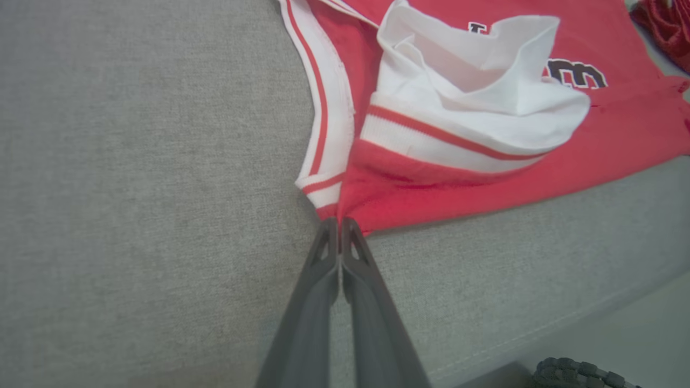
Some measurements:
less depth (the spot at (391,163) vs the spot at (285,110)) - the spot at (391,163)
measured distance the spot at (310,227) to the spot at (391,163) - 50 mm
depth of the spot at (169,55) - 139 mm
